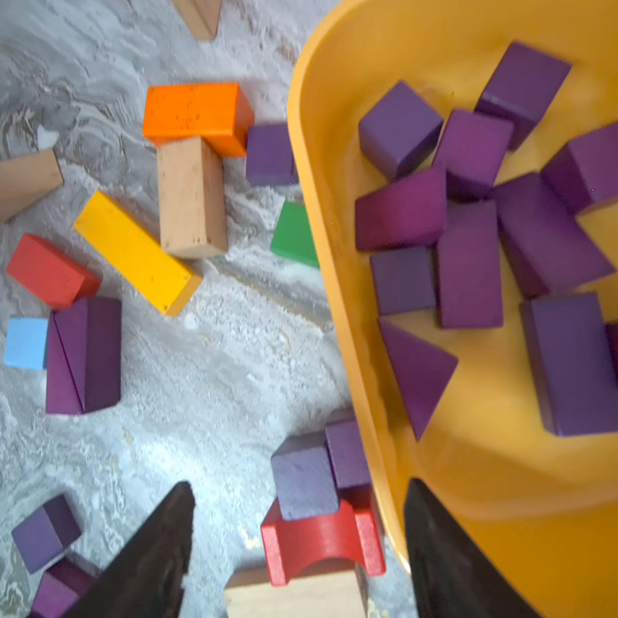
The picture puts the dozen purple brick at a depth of 172 millimetres.
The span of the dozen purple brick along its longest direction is 58 millimetres.
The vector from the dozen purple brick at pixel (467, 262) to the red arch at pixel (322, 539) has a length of 150 millimetres.
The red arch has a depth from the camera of 179 millimetres.
